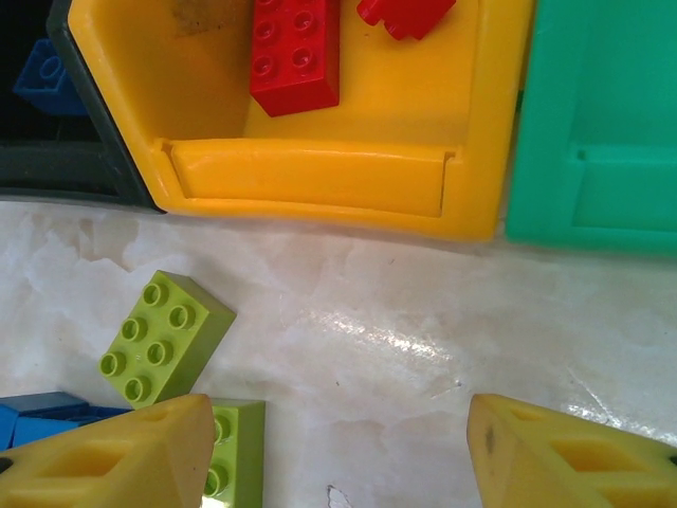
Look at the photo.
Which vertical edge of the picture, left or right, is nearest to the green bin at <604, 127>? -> Right.
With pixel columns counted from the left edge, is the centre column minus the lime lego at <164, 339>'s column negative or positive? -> Positive.
